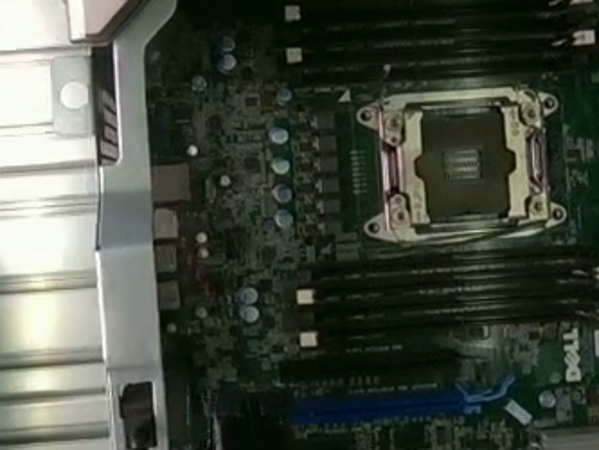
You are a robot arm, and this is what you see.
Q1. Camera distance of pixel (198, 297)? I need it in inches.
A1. The camera is 13.8 in from pixel (198, 297).

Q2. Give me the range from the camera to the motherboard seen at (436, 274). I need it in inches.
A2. Roughly 14.5 in.

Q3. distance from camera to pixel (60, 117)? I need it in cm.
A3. Somewhere near 35.5 cm.

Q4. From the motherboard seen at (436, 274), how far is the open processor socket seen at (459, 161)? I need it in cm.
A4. Around 5.8 cm.

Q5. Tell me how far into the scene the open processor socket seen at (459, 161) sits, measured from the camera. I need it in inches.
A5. Maybe 14.4 in.

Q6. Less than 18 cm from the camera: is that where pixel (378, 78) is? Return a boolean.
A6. false

